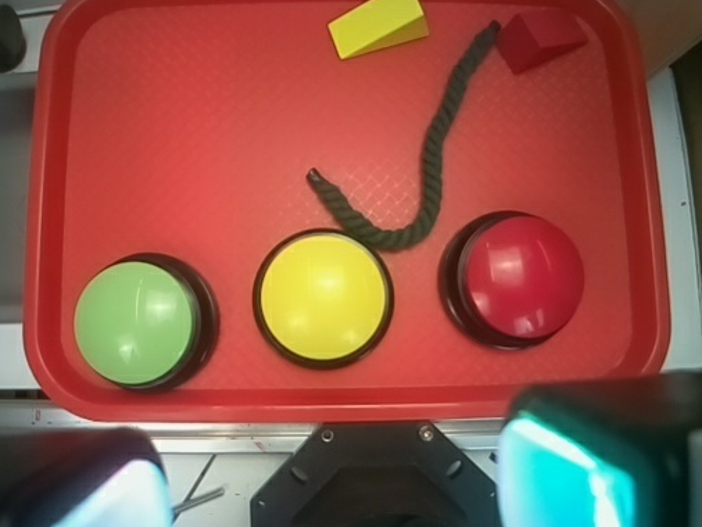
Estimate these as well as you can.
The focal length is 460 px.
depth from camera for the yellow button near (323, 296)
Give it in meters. 0.258 metres.
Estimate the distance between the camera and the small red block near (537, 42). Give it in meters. 0.304 metres.
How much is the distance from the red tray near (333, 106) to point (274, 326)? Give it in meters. 0.156 metres.
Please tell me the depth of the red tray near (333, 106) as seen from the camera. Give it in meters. 0.315 metres.
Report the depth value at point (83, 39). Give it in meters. 0.315 metres.
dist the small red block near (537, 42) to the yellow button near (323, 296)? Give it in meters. 0.220 metres.
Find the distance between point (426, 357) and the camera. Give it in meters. 0.292 metres.
